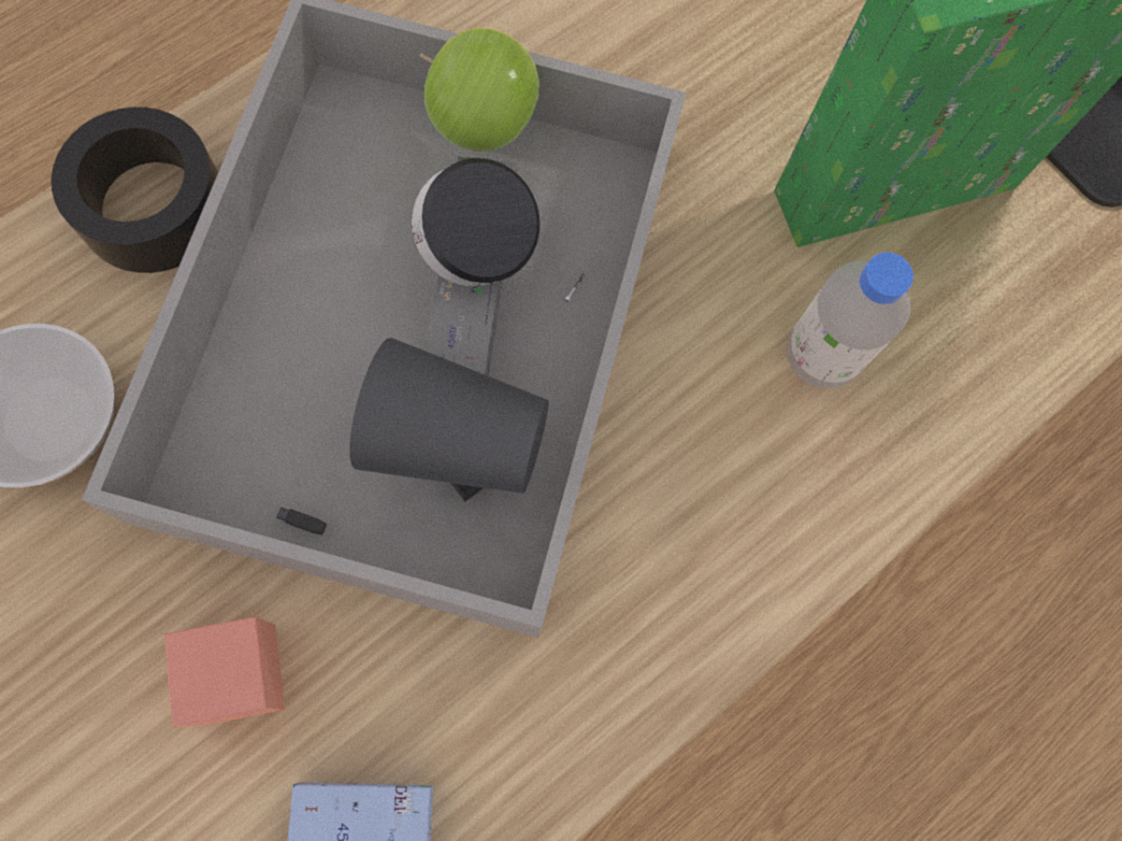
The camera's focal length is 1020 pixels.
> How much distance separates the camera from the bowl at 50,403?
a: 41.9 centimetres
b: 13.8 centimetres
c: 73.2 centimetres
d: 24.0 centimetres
c
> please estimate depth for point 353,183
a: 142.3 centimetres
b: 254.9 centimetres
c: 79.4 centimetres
c
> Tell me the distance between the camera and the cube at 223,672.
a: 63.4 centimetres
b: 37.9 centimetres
a
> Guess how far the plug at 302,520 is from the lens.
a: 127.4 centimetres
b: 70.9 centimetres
b
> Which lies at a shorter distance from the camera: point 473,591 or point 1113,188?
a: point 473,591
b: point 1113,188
a
